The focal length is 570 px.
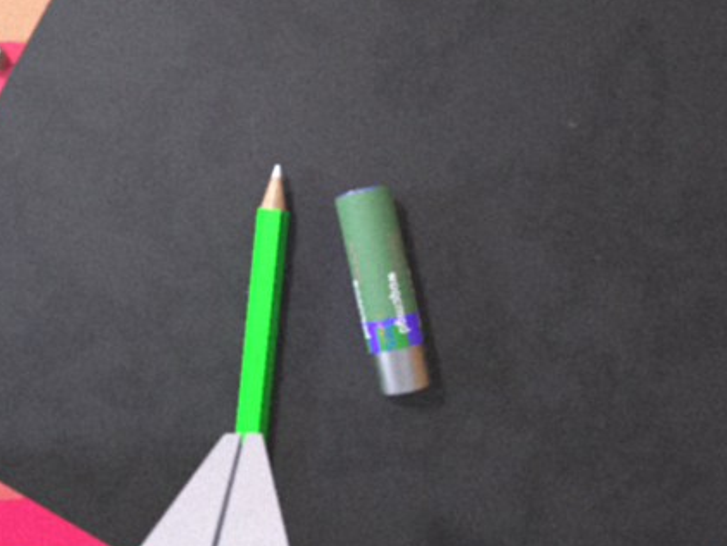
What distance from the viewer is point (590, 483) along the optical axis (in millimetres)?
200

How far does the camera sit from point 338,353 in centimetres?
19.5

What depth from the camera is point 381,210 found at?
6.99 inches

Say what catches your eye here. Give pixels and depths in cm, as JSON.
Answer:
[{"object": "battery", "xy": [385, 290], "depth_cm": 17.7}, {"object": "pencil", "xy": [262, 310], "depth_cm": 18.4}]

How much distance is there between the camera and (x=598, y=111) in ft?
0.652

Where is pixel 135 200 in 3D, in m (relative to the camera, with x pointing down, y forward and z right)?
(-0.025, 0.190, -0.079)

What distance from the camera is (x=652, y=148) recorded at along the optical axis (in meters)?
0.200

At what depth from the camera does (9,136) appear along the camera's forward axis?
0.614 feet

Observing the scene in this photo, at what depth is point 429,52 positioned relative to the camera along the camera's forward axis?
195 millimetres

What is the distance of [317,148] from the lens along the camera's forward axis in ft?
0.635

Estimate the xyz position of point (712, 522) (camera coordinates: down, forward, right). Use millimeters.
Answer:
(86, 203, 119)

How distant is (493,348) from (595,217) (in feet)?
0.183

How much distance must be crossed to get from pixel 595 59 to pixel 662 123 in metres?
0.031
